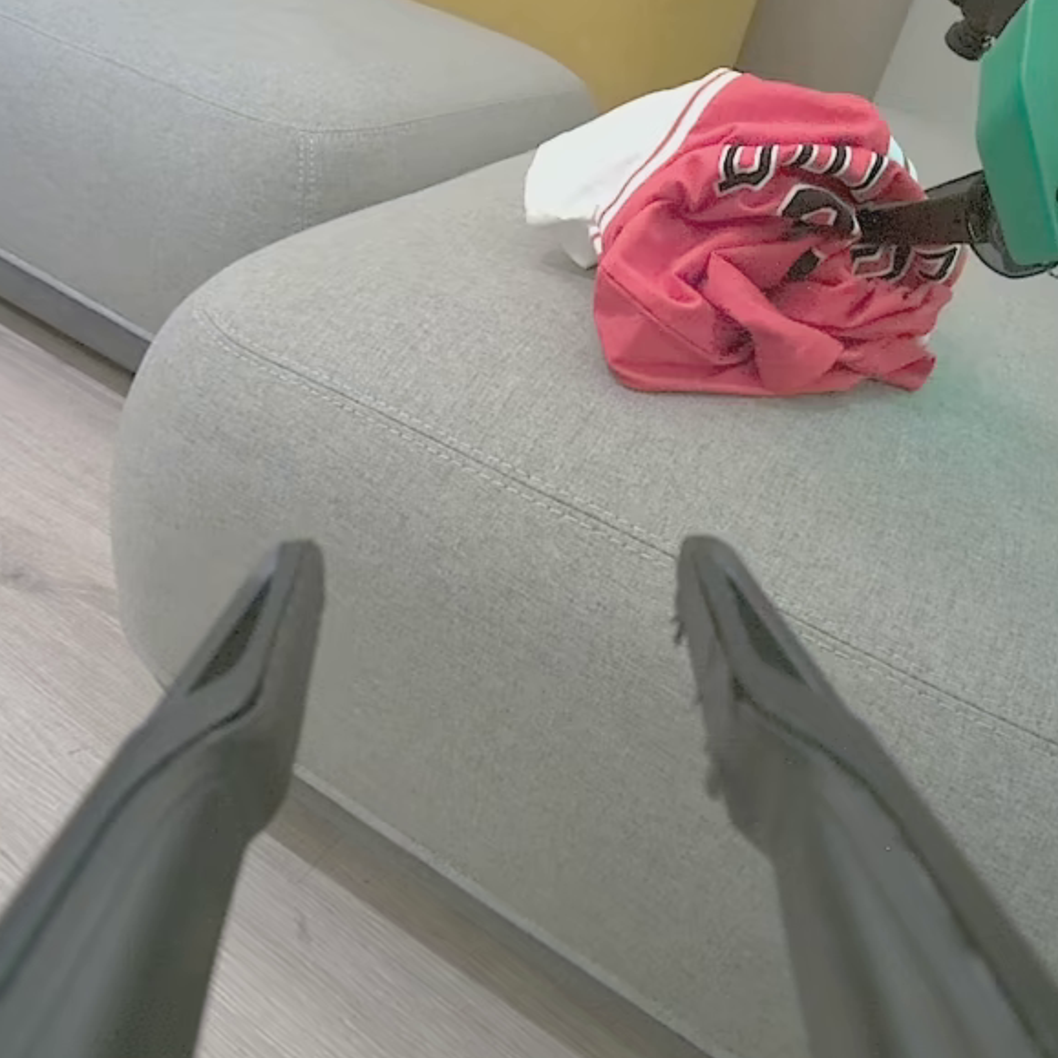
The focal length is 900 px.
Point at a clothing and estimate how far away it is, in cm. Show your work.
Pixel: (702, 190)
Edges: (740, 74), (740, 393)
Size in the image = 393 - 74 = 319 px
Real size ≈ 14.7 cm
Depth = focal length × real size / size in the image = 900 × 14.7 / 319 = 41.5 cm
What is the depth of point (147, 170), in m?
0.76
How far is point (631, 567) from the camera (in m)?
0.36
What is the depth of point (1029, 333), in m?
0.56
